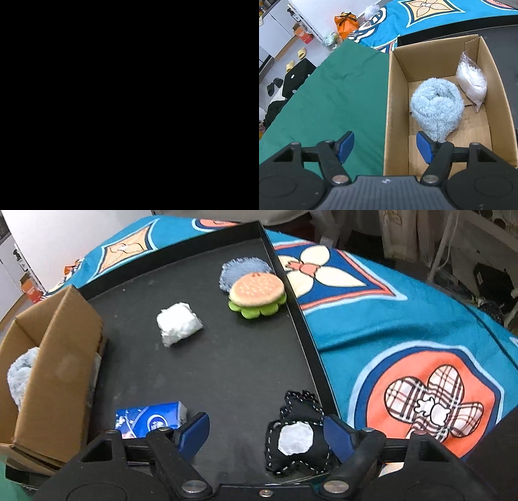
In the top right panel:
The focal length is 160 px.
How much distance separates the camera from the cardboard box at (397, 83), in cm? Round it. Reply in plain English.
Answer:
22 cm, roughly.
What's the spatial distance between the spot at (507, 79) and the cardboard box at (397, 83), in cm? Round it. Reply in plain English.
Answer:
21 cm or so.
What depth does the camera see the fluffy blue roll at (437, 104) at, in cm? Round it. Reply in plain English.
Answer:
I'd estimate 19 cm.
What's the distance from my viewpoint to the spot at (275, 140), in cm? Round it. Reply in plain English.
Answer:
Approximately 41 cm.
